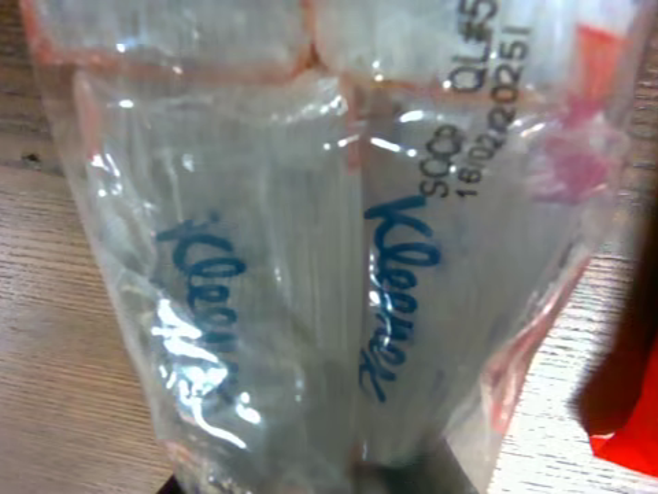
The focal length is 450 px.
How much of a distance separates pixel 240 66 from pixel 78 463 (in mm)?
87

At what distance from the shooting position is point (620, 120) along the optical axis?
0.326 ft

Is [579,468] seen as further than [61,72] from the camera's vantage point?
No

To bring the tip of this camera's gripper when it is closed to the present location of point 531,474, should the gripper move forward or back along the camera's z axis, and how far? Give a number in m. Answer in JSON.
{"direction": "forward", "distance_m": 0.038}

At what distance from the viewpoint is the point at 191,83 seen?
105 millimetres

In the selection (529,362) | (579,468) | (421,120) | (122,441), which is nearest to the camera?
(579,468)

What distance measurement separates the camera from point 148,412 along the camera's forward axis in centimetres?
15.2

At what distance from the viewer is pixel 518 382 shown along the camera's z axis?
12.4 centimetres

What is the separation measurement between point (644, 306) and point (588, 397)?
0.030m

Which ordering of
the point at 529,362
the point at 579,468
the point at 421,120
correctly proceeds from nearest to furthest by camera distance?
the point at 579,468, the point at 421,120, the point at 529,362

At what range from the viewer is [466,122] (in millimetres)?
99

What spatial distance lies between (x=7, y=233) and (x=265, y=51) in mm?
103

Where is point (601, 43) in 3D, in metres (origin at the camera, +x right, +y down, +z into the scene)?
(0.058, -0.043, 0.094)

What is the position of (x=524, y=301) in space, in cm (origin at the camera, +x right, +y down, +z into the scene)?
(5.0, 1.4, 11.4)

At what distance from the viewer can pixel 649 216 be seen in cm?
10.6

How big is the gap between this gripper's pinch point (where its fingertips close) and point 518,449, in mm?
73

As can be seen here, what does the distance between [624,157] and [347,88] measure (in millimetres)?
65

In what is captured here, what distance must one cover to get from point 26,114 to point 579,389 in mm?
173

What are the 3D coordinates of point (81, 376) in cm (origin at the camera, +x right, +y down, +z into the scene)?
(-8.6, 4.5, 15.2)

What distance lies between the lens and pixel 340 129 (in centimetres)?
10.1

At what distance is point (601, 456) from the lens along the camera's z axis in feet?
0.228

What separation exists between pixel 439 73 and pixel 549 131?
0.028 m

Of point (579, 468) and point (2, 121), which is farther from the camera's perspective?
point (2, 121)

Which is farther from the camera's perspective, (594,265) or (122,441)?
(122,441)

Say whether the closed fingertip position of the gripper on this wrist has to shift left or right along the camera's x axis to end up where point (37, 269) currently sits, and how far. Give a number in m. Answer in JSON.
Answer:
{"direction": "left", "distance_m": 0.092}

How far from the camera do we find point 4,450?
172mm

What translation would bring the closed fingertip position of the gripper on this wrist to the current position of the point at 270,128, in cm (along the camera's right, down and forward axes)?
(-1.2, -6.2, 0.7)
